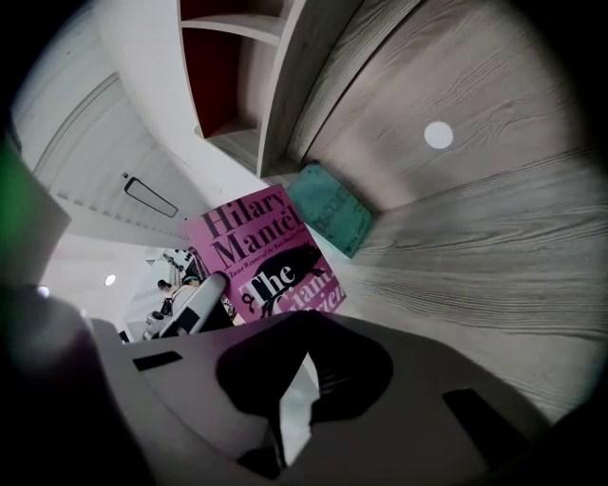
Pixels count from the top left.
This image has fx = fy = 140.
<question>What is the depth value of the surface at [316, 118]?</question>
<answer>25.0 centimeters.</answer>
<question>What is the depth value of the surface at [247, 166]?</question>
<answer>34.6 centimeters.</answer>
<question>What is the depth value of the surface at [381, 121]?</question>
<answer>19.8 centimeters.</answer>
<question>What is the depth value of the surface at [432, 232]?</question>
<answer>21.1 centimeters.</answer>
<question>What is the depth value of the surface at [237, 140]?</question>
<answer>34.3 centimeters.</answer>
